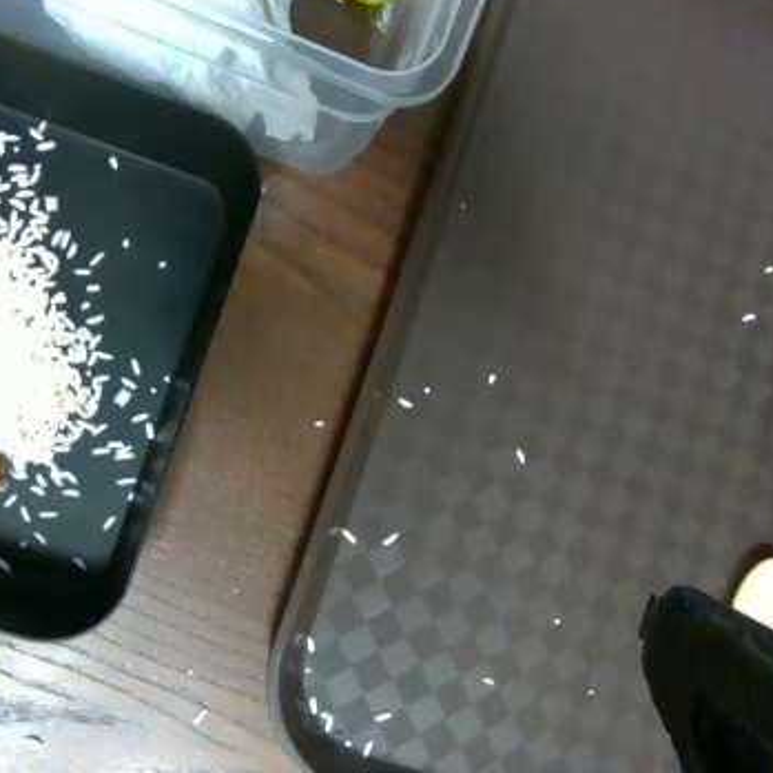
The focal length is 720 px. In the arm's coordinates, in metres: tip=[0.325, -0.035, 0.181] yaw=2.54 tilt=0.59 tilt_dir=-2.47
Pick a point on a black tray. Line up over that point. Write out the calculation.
Black tray: pixel (173, 200)
Spot straight below the gripper: (207, 511)
Error right in the image ≈ -0.016 m
Error up in the image ≈ 0.122 m
Image right, in the arm's axes = (cos(yaw), sin(yaw)) = (cos(2.54), sin(2.54)) = (-0.824, 0.566)
Image up, in the arm's axes = (-sin(yaw), cos(yaw)) = (-0.566, -0.824)
Move = error right × image right + error up × image up = -0.016 × (-0.824, 0.566) + 0.122 × (-0.566, -0.824) = (-0.056, -0.110) m
Target = tip + move = (0.325, -0.035) + (-0.056, -0.110) = (0.269, -0.145) m
Distance to move = √((-0.056)² + (-0.110)²) = 0.123 m
Already lined up (within 0.02 m)? 0.123 ≥ 0.02, so no
